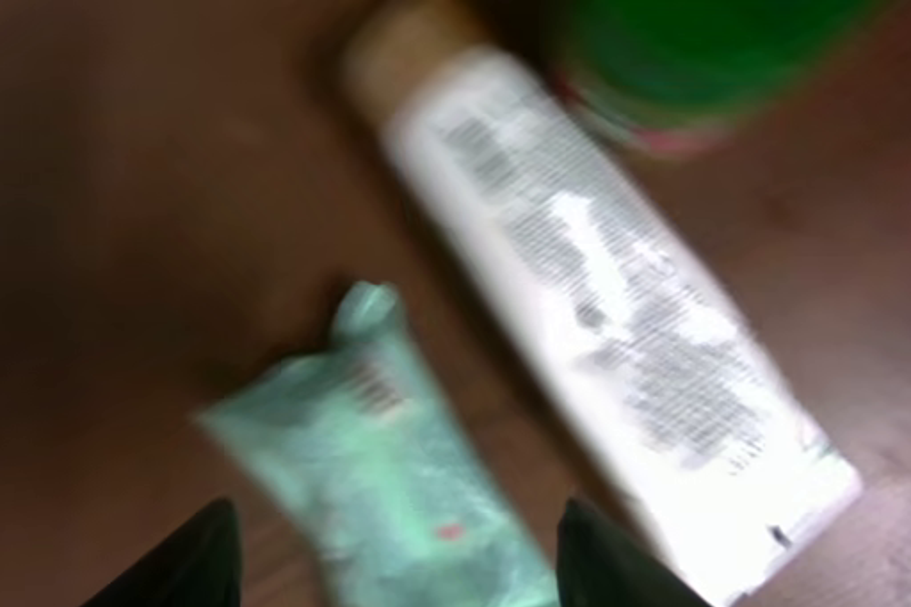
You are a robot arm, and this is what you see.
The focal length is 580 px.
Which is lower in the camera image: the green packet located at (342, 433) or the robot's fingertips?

In the camera image, the robot's fingertips appear lower than the green packet located at (342, 433).

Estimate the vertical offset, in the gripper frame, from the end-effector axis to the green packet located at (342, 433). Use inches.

Go 2.2 inches down.

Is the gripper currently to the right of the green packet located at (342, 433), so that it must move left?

yes

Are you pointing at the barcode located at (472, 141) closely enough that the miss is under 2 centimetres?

no

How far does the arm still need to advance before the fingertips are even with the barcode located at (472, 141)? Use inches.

4.5 inches.

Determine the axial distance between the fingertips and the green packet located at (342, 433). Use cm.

That'd be 10.5 centimetres.

